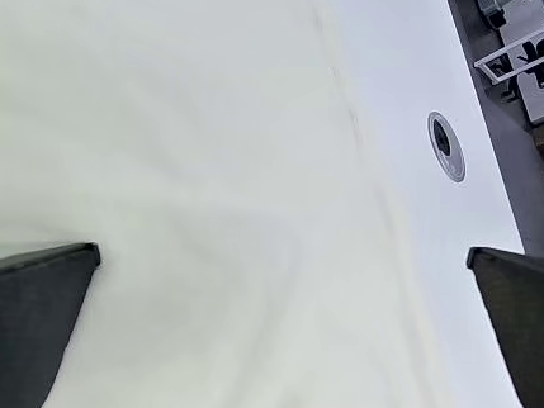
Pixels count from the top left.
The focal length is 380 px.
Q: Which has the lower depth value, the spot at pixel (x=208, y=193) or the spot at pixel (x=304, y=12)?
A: spot at pixel (x=208, y=193)
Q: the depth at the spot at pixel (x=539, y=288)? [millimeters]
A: 69
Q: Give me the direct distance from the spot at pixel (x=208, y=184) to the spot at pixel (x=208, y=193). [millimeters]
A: 3
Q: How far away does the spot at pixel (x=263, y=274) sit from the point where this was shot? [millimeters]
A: 130
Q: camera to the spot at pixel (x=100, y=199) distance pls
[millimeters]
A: 101
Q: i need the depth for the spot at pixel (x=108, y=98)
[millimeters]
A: 111
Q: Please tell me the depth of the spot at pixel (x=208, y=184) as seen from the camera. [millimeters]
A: 125
